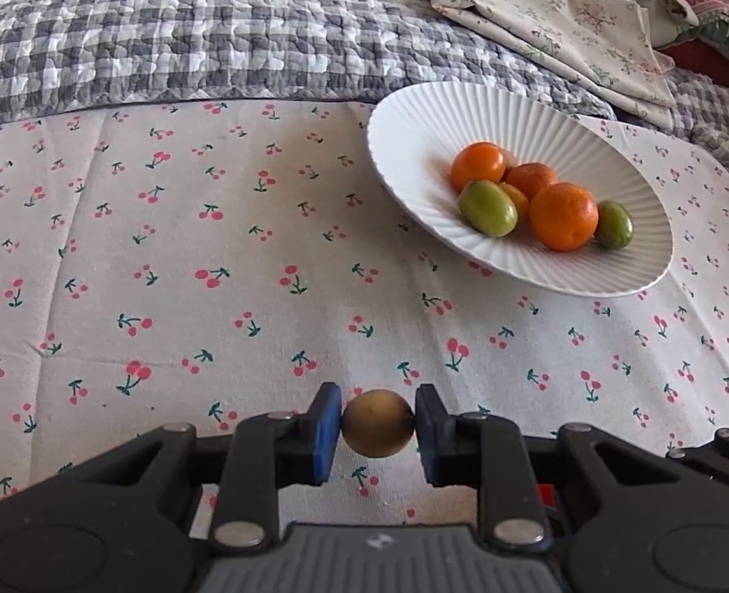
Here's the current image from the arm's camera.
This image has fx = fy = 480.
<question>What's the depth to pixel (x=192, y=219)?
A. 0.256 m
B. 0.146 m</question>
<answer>A</answer>
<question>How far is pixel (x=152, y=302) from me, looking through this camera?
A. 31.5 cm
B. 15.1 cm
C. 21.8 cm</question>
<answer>C</answer>
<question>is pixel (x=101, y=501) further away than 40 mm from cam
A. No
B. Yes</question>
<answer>B</answer>
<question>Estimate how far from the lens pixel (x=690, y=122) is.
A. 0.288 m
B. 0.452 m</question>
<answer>B</answer>
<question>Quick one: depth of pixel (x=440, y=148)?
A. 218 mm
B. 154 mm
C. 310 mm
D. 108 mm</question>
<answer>C</answer>
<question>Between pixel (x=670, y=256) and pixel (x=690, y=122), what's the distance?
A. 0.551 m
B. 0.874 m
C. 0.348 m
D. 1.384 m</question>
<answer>C</answer>
